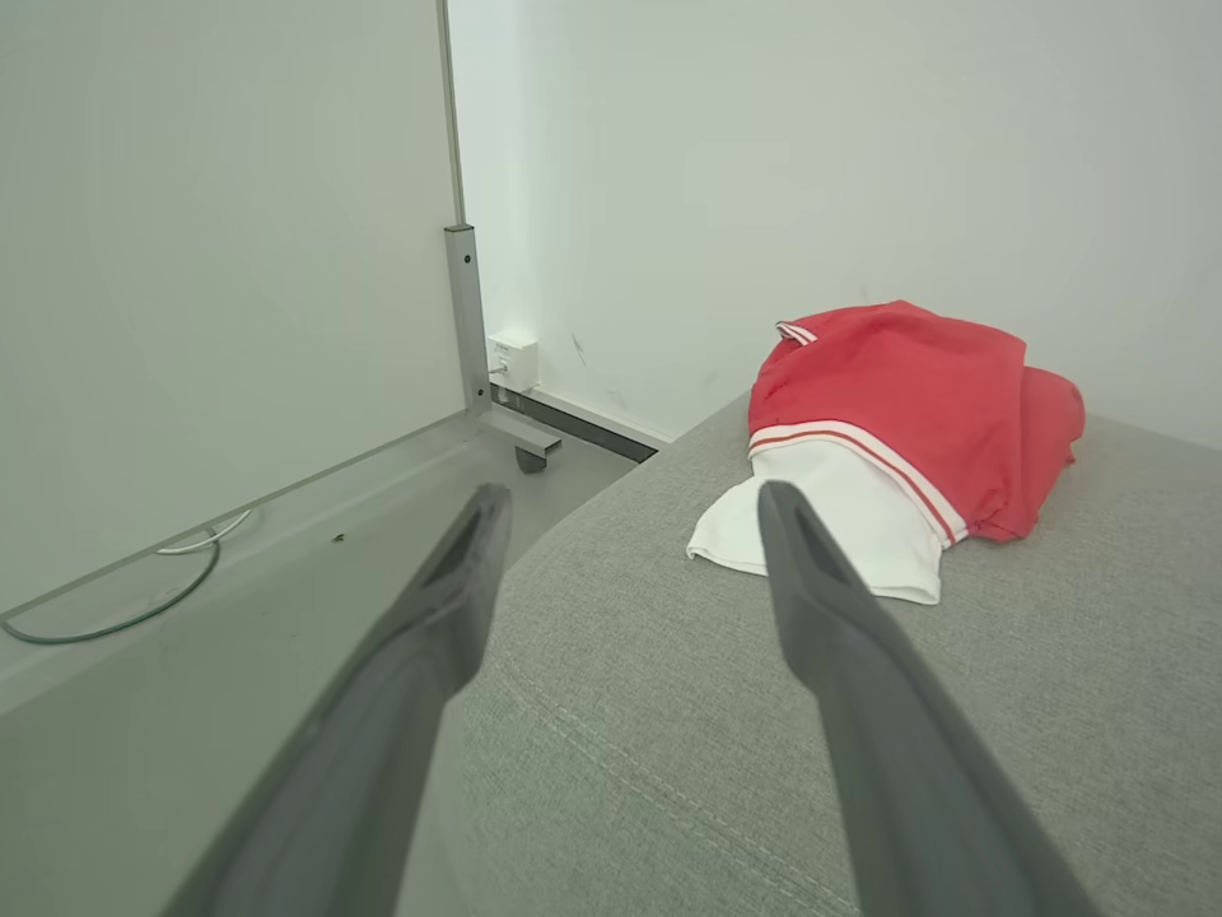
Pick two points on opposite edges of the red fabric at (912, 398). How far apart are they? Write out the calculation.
Actual span: about 20.9 cm
Edge pixels: (783, 339), (1063, 467)
Apparent span = sqrt((1063 - 783)^2 + (467 - 339)^2) = 308 px
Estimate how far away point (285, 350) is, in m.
0.786
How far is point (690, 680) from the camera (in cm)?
28.7
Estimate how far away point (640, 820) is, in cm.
24.9
